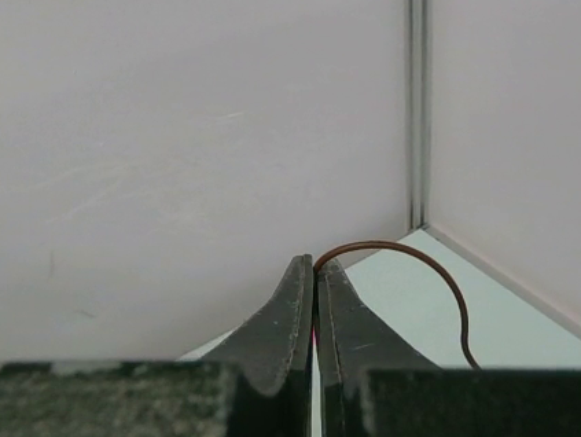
How far away from the viewer does pixel (258, 69) sit?
=> Approximately 74.0 cm
Find which of pixel (311, 224) and pixel (561, 243) lies farther from the camera.
=> Pixel (311, 224)
Distance of pixel (438, 44) relative to pixel (282, 219)?
=> Approximately 37.2 cm
What is the distance between the camera and pixel (73, 344)?
=> Approximately 79.9 cm
For the log: distance between pixel (311, 224) and pixel (73, 344)?
=> Approximately 41.1 cm
